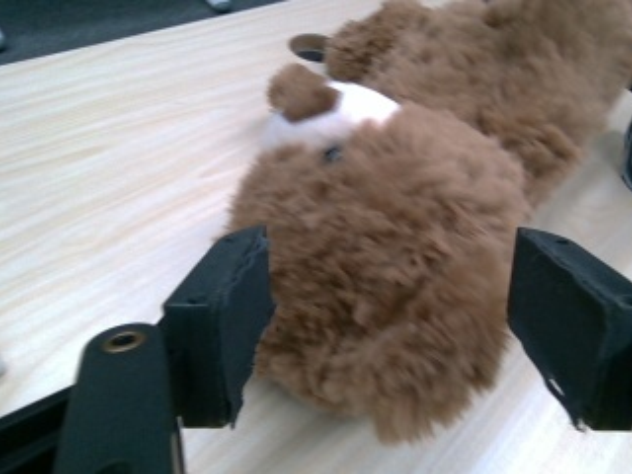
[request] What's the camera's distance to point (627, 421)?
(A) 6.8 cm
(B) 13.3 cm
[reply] (A)
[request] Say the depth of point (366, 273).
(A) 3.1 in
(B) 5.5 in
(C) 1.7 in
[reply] (B)
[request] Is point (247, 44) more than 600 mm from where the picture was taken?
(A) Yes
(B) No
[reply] (B)
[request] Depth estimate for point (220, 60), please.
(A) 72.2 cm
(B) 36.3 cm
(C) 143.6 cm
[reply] (B)
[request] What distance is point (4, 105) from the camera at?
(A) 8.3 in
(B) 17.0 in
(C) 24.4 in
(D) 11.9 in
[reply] (D)
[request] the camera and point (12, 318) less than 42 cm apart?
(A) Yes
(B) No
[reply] (A)
